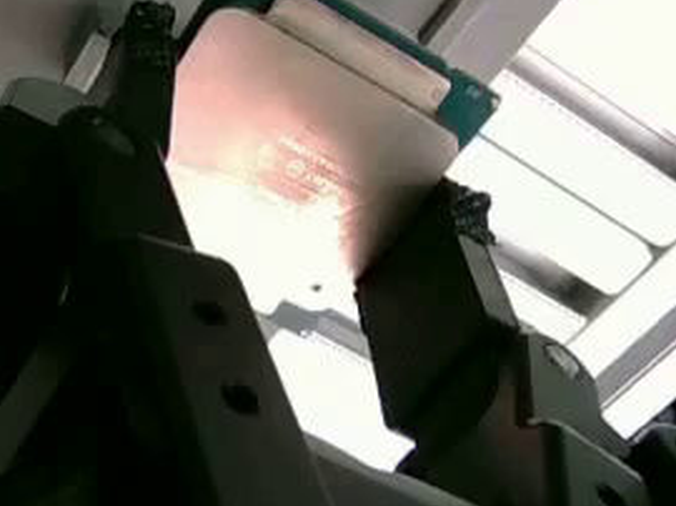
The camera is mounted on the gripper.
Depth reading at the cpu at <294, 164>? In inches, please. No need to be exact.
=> 6
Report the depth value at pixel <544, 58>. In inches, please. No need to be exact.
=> 8
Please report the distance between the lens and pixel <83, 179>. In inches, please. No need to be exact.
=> 4
